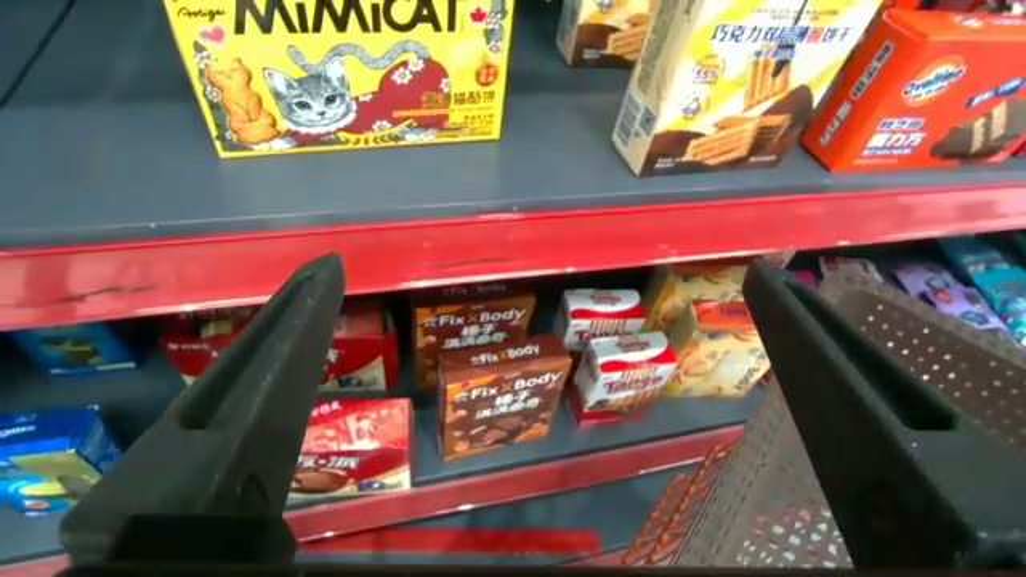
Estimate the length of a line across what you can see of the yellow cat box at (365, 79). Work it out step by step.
True size ~ 18.5 cm
Edges: (189, 79), (507, 79)
Size in the image = 507 - 189 = 318 px
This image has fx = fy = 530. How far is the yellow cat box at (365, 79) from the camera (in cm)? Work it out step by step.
Depth = focal length * true size / size in the image = 530 * 18.5 / 318 = 30.8 cm
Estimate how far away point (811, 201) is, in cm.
40.1
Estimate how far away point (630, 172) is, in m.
0.385
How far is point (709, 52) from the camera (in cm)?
31.0
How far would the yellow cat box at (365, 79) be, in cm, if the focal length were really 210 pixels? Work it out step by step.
Depth = focal length * true size / size in the image = 210 * 18.5 / 318 = 12.2 cm
